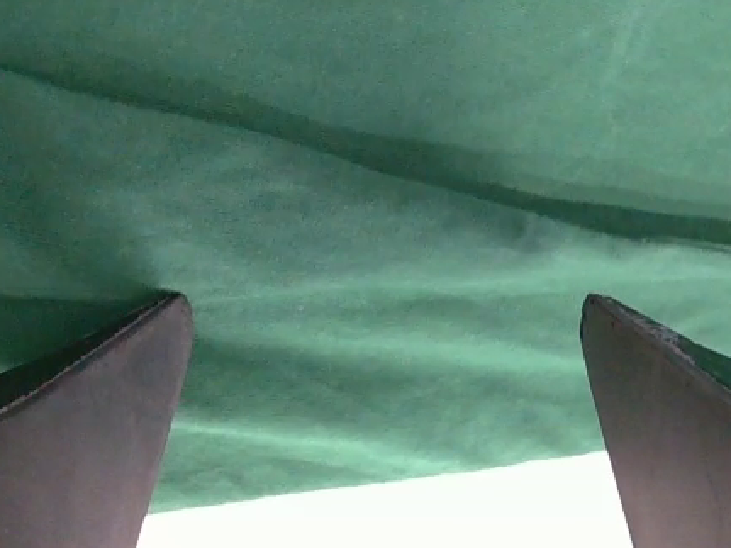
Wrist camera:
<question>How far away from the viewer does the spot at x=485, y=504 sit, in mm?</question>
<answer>259 millimetres</answer>
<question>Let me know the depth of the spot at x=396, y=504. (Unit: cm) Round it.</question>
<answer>23 centimetres</answer>
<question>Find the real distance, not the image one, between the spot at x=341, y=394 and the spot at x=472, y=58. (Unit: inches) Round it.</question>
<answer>4 inches</answer>
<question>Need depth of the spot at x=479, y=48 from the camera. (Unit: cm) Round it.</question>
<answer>13 centimetres</answer>
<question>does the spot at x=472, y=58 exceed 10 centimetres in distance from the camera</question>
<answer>yep</answer>
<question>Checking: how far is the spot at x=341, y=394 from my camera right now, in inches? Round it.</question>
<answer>7 inches</answer>
